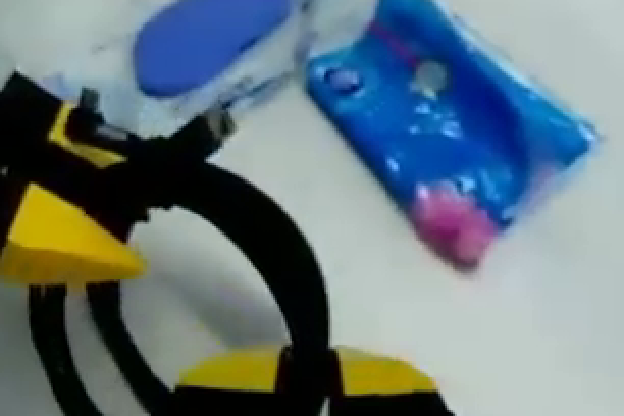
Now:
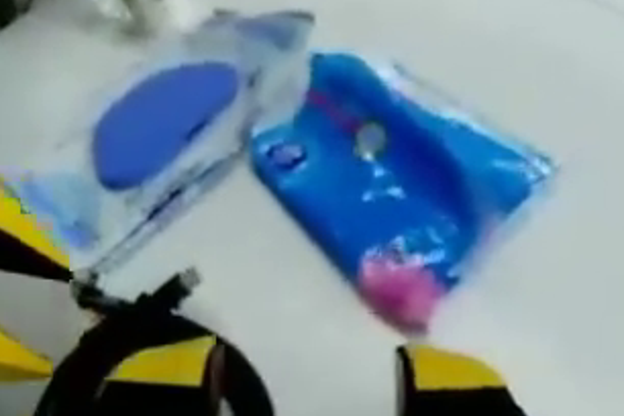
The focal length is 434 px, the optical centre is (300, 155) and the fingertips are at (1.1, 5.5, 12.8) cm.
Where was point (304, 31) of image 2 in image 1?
out of view
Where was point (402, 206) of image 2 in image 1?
[457, 146]
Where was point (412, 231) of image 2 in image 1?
[466, 171]
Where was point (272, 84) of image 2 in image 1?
[326, 12]
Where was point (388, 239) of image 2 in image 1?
[444, 175]
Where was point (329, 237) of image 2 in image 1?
[383, 165]
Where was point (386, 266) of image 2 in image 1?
[441, 199]
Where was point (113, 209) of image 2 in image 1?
[155, 115]
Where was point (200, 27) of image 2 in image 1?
out of view
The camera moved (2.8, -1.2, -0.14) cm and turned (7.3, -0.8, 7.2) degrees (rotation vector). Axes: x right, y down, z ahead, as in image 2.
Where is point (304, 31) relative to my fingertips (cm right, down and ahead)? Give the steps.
In image 1: out of view, so can't triangulate
Depth by eye ≈ 27.8 cm
Right of the camera ≈ 0.3 cm
Down from the camera ≈ -8.2 cm
From the fingertips = (right, down, depth) - fingertips = (0.3, -8.2, 27.8) - (1.1, 5.5, 12.8) = (-0.8, -13.7, 15.0) cm
If I closed now, would that point be between the fingertips? no
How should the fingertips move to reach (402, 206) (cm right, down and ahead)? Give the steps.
In image 1: (457, 146)
Lens distortion: too large to triangulate
Depth by eye ≈ 17.8 cm
Right of the camera = (x - centre x) · depth / focal length = (402 - 300) · 17.8 / 434 = 4.2 cm
Down from the camera = (y - centre y) · depth / focal length = (206 - 155) · 17.8 / 434 = 2.1 cm
From the fingertips = (right, down, depth) - fingertips = (4.2, 2.1, 17.8) - (1.1, 5.5, 12.8) = (3.1, -3.4, 5.0) cm
If I closed now, would that point be between the fingertips? no
